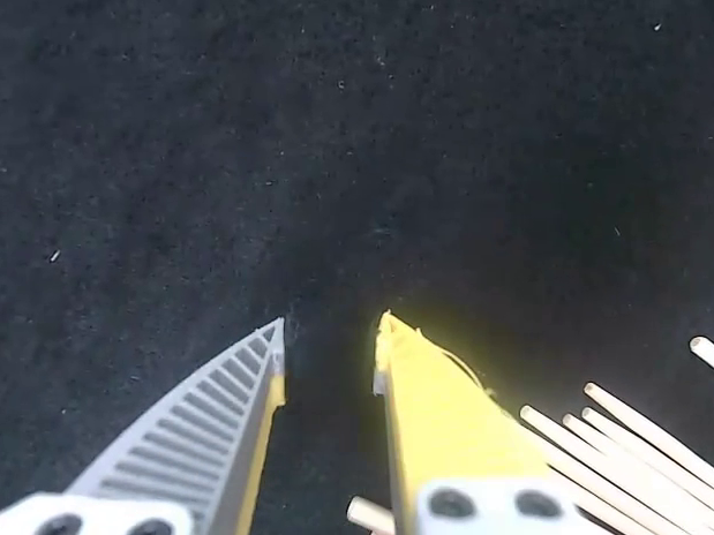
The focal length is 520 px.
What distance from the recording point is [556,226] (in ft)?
0.53

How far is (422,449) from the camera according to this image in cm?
8.8

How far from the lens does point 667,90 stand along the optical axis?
0.16 metres

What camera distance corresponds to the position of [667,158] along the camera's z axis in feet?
0.54

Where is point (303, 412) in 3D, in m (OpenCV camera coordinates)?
(-0.016, 0.043, 0.155)

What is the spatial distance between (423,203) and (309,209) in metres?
0.03

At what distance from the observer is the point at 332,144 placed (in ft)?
0.50

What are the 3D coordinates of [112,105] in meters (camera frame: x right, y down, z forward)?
(-0.068, -0.045, 0.145)

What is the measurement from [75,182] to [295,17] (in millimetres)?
78

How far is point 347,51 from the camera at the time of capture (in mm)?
151

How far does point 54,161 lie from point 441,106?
0.11 m

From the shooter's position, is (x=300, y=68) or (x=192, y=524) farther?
(x=300, y=68)

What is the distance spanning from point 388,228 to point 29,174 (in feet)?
0.33

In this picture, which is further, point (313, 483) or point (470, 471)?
point (313, 483)

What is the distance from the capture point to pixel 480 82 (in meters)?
0.16

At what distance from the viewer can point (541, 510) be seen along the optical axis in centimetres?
7.7

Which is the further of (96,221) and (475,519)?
(96,221)

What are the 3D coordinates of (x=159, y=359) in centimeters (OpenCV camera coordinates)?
(-5.7, 2.6, 15.0)

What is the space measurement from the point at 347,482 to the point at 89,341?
85 mm

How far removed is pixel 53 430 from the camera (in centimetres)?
14.8

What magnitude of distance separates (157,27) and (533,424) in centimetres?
16.0
